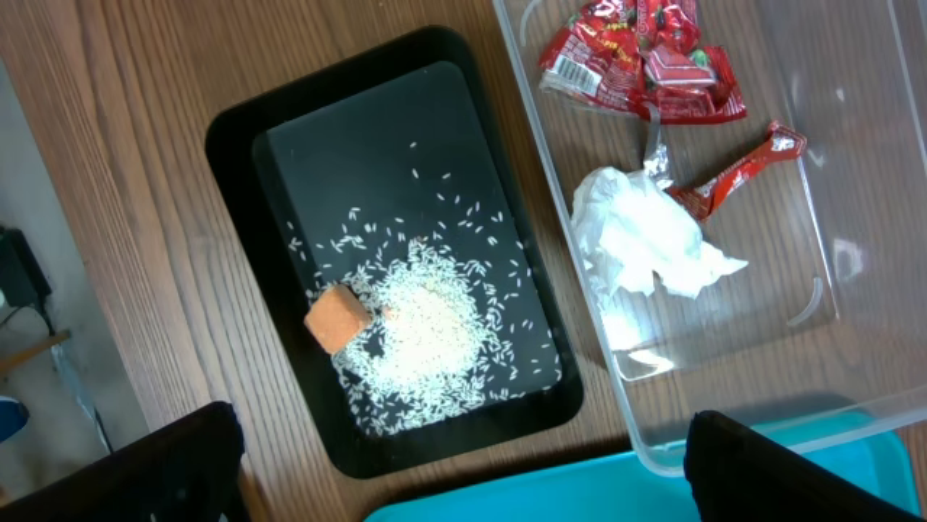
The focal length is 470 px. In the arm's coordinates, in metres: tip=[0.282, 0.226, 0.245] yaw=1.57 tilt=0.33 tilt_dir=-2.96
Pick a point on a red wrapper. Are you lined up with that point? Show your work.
Red wrapper: pixel (623, 34)
Where the gripper would land: (484, 265)
Gap right in the image: about 0.085 m
Gap up in the image: about 0.151 m
Image right, in the arm's axes = (cos(yaw), sin(yaw)) = (cos(1.57), sin(1.57)) = (0.001, 1.000)
Image up, in the arm's axes = (-sin(yaw), cos(yaw)) = (-1.000, 0.001)
Move = gap right * image right + gap up * image up = 0.085 * (0.001, 1.000) + 0.151 * (-1.000, 0.001) = (-0.151, 0.085) m
Goal = tip + move = (0.282, 0.226) + (-0.151, 0.085) = (0.131, 0.311) m
Length of the move = sqrt((-0.151)^2 + 0.085^2) = 0.173 m
Lined up (within 0.02 m)? 0.173 >= 0.02, so no
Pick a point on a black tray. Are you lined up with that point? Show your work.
Black tray: pixel (287, 205)
Where the gripper would land: (484, 265)
Gap right in the image: about -0.145 m
Gap up in the image: about 0.041 m
Image right, in the arm's axes = (cos(yaw), sin(yaw)) = (cos(1.57), sin(1.57)) = (0.001, 1.000)
Image up, in the arm's axes = (-sin(yaw), cos(yaw)) = (-1.000, 0.001)
Move = gap right * image right + gap up * image up = -0.145 * (0.001, 1.000) + 0.041 * (-1.000, 0.001) = (-0.041, -0.145) m
Goal = tip + move = (0.282, 0.226) + (-0.041, -0.145) = (0.241, 0.081) m
Length of the move = sqrt((-0.041)^2 + (-0.145)^2) = 0.151 m
Lined up (within 0.02 m)? 0.151 >= 0.02, so no
